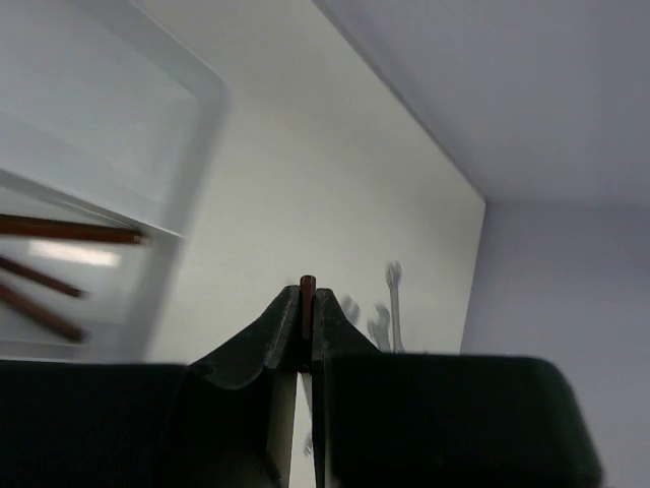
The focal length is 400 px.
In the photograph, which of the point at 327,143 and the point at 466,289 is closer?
the point at 327,143

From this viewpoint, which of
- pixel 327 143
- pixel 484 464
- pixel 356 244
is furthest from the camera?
pixel 356 244

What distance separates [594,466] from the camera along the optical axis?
29 millimetres

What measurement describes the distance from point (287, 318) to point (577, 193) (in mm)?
842

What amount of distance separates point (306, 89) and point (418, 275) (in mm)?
364

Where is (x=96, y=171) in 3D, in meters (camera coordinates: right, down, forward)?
(-0.128, -0.045, 0.225)

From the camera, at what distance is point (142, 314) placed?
0.260 metres

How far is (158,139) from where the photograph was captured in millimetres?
253

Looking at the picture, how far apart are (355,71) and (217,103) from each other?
197mm

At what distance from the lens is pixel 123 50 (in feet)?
0.750

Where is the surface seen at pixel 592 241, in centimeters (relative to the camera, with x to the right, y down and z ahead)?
(55.7, -1.8, 80.5)

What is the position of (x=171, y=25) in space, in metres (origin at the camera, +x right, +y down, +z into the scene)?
(-0.096, -0.143, 0.251)

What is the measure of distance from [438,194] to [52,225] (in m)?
0.560

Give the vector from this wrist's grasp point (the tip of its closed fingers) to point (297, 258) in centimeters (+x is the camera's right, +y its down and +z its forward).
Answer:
(-1.8, -0.9, 23.2)

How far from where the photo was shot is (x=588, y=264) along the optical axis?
2.632 ft

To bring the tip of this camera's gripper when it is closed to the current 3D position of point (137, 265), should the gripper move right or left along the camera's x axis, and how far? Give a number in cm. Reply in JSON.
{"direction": "left", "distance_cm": 11.2}

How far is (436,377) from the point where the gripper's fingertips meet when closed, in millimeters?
118

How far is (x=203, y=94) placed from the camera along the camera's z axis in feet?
0.895

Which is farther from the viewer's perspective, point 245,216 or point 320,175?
point 320,175

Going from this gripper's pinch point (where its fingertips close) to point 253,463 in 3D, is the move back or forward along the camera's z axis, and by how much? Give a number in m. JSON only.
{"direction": "back", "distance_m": 0.077}

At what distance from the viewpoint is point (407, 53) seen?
436 mm

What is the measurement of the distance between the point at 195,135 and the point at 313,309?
20.0 centimetres

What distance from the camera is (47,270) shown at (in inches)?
8.30

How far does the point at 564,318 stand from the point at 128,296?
84.6 centimetres

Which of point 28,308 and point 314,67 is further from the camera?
point 314,67

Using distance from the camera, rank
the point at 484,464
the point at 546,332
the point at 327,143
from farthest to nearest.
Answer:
the point at 546,332 → the point at 327,143 → the point at 484,464

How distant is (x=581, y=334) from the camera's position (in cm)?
79.0
